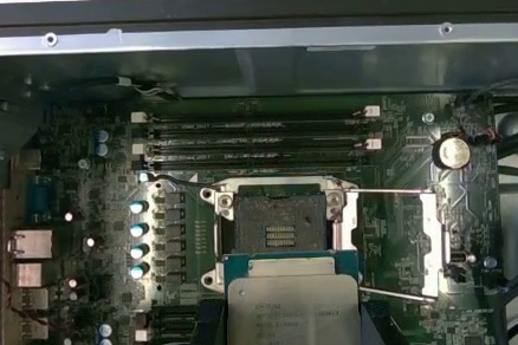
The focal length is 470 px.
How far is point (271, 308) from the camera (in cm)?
15.2
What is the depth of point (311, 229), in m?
0.298
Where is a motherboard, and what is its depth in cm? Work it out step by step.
Pixel: (149, 191)
Endpoints: (17, 229), (499, 232)
Span in pixels = √((499 - 17)² + (232 - 229)²) = 482 px
True span ≈ 29.9 cm
Distance from the camera = focal length × true span / span in pixels = 470 × 29.9 / 482 = 29.2 cm
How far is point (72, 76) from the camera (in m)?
0.248
